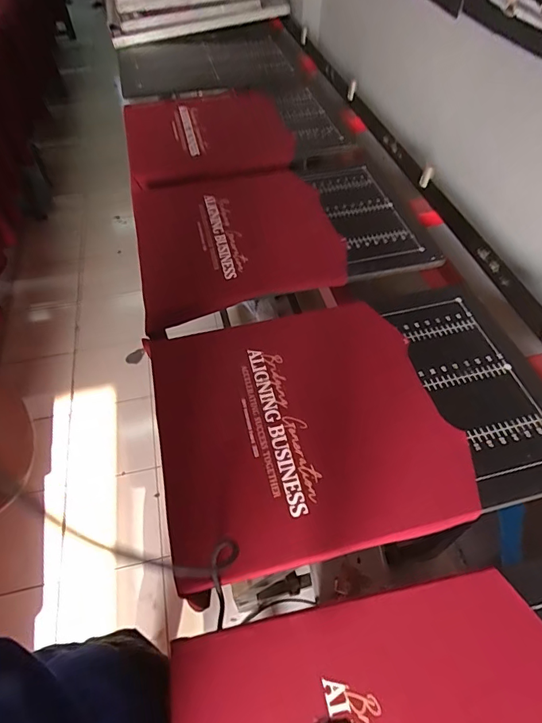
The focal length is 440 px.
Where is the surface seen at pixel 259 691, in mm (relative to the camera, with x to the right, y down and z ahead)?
(-13, 352, 471)

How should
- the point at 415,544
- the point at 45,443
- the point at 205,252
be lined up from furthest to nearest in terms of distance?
the point at 45,443 → the point at 415,544 → the point at 205,252

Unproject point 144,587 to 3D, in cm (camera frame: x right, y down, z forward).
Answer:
(-40.1, 71.7, 140.5)

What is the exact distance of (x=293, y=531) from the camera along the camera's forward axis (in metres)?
0.57

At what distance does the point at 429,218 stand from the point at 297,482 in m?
0.76

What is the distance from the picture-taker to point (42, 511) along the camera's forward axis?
157.0 centimetres

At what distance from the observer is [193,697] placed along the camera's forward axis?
46.9 cm

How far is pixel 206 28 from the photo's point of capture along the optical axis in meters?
1.85

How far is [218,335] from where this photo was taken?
79.5cm

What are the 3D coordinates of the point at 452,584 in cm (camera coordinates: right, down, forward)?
(21.6, 26.4, 52.4)

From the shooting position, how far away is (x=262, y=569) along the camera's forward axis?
54.0 centimetres

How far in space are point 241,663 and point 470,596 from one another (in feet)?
0.89

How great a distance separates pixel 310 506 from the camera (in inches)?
23.26

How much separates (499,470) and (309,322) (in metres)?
0.37

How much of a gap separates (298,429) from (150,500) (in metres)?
1.08

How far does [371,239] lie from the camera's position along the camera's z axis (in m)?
0.95

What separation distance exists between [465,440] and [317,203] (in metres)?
0.70

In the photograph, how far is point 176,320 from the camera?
84.8cm

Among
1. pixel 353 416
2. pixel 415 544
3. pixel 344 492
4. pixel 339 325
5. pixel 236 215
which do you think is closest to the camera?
pixel 344 492

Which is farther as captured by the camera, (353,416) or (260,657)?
(353,416)

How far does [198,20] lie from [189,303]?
162.8 centimetres

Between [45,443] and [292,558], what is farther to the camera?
[45,443]

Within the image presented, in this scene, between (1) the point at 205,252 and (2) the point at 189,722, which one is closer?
(2) the point at 189,722
